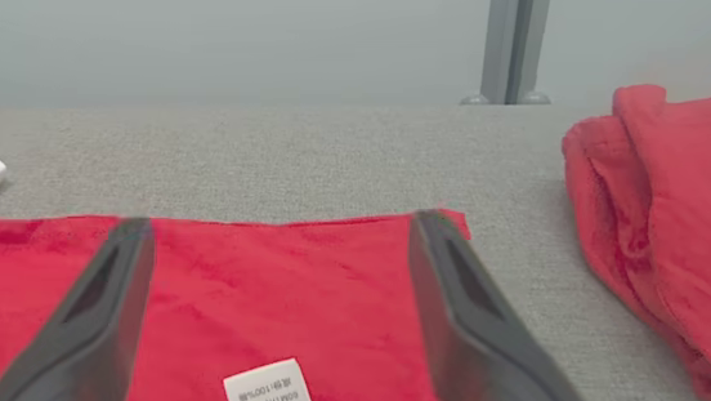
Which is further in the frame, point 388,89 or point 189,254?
point 388,89

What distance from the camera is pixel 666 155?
0.980ft

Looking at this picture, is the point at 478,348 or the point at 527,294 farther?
the point at 527,294

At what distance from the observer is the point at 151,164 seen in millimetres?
390

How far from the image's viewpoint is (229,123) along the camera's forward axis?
455mm

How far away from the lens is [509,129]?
0.445 meters

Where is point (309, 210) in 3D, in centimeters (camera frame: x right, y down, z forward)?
(-2.6, 0.6, 34.8)

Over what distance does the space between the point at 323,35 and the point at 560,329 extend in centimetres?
54.7

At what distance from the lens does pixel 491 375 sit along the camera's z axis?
0.078m

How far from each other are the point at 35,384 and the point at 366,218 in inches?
10.46

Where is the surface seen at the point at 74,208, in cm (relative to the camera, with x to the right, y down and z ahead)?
(-16.0, 0.5, 34.4)

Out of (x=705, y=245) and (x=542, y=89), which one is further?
(x=542, y=89)

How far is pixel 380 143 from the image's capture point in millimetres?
424

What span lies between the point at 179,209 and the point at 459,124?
0.679 ft

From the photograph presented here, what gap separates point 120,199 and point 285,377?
196 millimetres

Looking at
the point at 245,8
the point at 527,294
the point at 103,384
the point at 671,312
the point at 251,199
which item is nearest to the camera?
the point at 103,384

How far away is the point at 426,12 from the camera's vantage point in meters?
0.740

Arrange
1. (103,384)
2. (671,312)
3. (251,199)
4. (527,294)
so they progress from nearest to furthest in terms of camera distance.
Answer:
(103,384), (671,312), (527,294), (251,199)

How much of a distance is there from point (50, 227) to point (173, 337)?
102mm

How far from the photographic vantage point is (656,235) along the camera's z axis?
272mm

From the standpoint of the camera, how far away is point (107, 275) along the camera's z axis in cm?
8.8

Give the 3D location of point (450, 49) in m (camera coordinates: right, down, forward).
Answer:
(0.110, -0.179, 0.767)

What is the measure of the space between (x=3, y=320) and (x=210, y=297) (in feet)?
0.304
